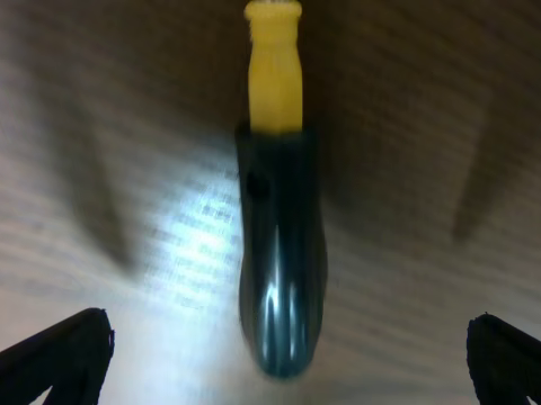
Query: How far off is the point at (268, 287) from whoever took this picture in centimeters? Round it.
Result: 9 cm
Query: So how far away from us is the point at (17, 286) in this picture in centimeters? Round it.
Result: 11 cm
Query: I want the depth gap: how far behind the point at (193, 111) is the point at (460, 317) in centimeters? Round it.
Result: 4 cm
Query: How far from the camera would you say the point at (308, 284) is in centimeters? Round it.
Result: 9 cm
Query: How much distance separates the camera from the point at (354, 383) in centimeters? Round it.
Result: 14 cm
